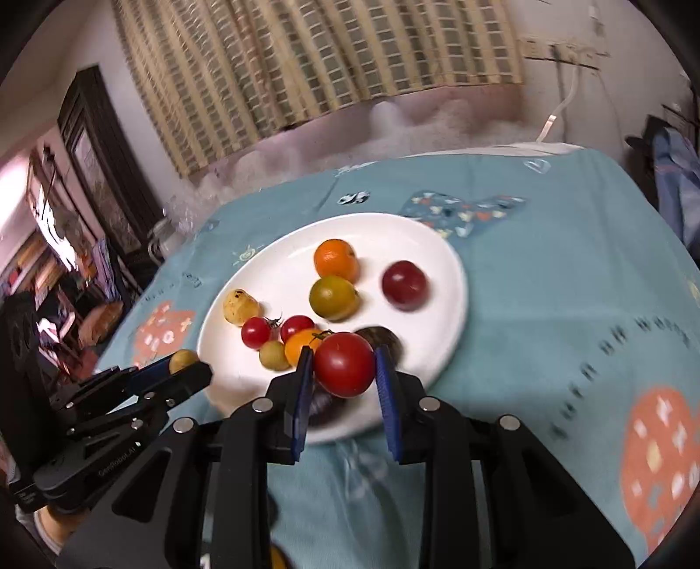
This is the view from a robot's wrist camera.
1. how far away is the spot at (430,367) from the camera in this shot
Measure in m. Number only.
0.150
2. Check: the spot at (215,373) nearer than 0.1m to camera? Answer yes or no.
no
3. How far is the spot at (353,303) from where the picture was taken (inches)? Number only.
8.9
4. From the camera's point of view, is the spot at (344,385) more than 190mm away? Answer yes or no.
no
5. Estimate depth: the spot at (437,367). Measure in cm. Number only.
14.6
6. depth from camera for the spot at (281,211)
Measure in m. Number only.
0.460
